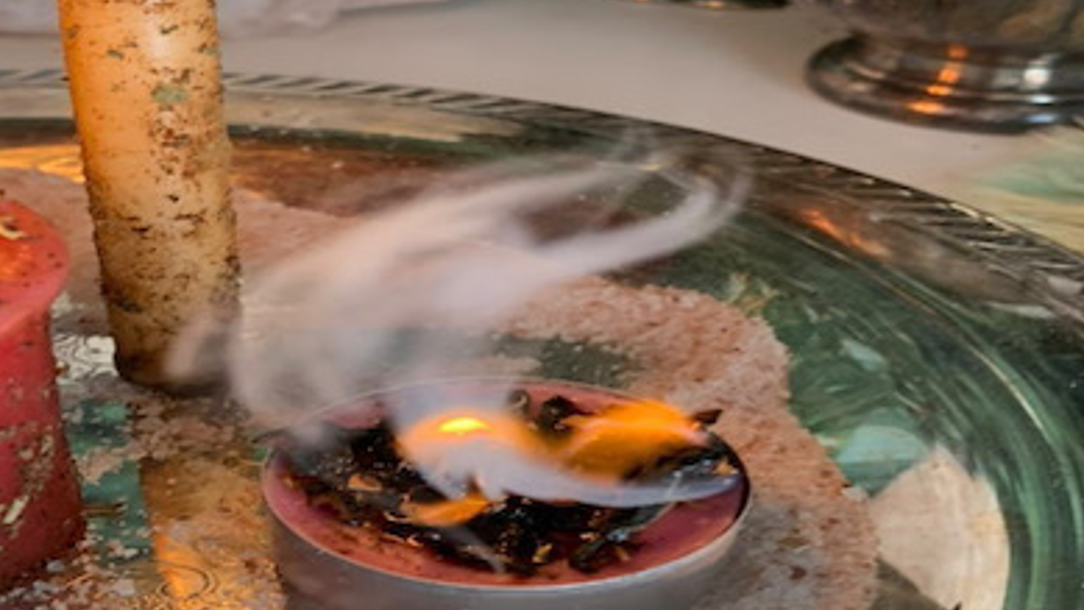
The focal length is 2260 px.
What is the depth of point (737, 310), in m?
0.225
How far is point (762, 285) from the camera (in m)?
0.230
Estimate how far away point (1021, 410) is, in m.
0.201
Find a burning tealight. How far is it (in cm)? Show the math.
Location: (502, 511)
Endpoints: (274, 516), (742, 511)
Span in the image = sqrt((742 - 274)^2 + (516 - 511)^2) = 468 px
True span: about 3.8 cm
Distance from the camera = focal length * true span / span in the image = 2260 * 3.8 / 468 = 18.4 cm
